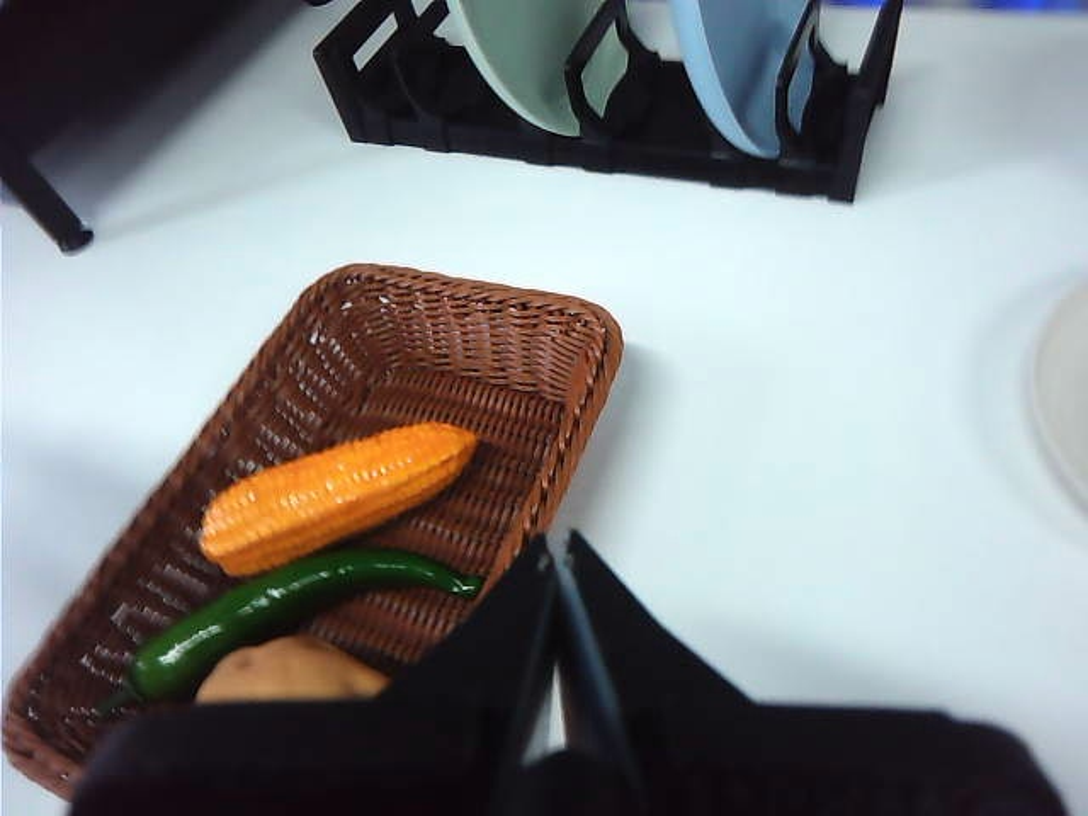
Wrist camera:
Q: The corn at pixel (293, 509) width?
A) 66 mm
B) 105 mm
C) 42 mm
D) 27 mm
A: C) 42 mm
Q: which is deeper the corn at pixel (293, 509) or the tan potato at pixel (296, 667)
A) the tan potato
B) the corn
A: B) the corn
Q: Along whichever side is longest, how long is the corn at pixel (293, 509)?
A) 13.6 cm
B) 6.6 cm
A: A) 13.6 cm
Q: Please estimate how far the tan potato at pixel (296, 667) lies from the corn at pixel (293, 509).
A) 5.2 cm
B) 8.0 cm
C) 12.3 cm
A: B) 8.0 cm
